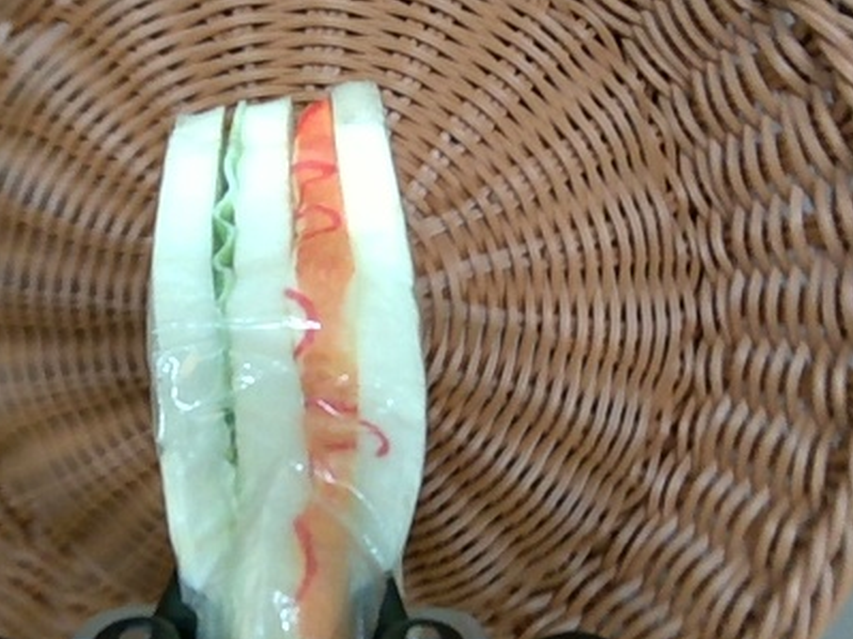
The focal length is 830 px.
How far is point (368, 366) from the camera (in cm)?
15.0
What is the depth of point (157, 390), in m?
0.149
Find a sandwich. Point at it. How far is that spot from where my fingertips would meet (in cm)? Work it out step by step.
Where the fingertips would meet: pixel (292, 571), depth ≈ 16.3 cm
Sandwich: pixel (287, 383), depth ≈ 14.7 cm
Forward = object depth − fingertip depth = 14.7 − 16.3 = -1.6 cm
Right of the fingertips ≈ 0.0 cm
Down from the fingertips ≈ -3.9 cm
Straight-line distance = √(forward² + right² + down²) = √((-1.6)² + 0.0² + (-3.9)²) = 4.2 cm
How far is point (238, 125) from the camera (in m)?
0.178
